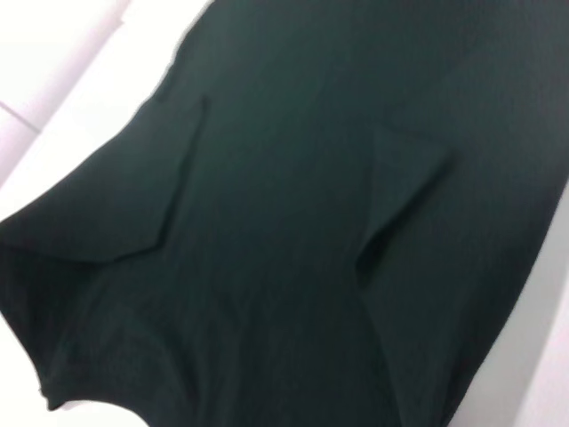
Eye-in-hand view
Input: Find the depth of the surface at (113, 106). In metres, please. Return JSON.
Output: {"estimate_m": 0.664}
Input: Camera distance of the surface at (1, 55)? In metres, please. Return JSON.
Output: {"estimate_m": 0.822}
Input: What's the depth of the surface at (64, 59) in this frame? In metres, please. Return JSON.
Output: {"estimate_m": 0.884}
